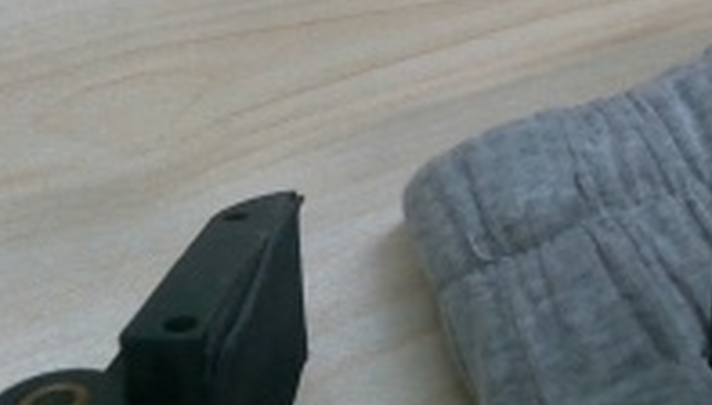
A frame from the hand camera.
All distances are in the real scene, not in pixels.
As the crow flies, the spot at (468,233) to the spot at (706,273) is 34 millimeters.
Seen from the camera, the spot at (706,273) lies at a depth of 104 millimeters.
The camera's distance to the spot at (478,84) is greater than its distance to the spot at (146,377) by 89 millimeters.
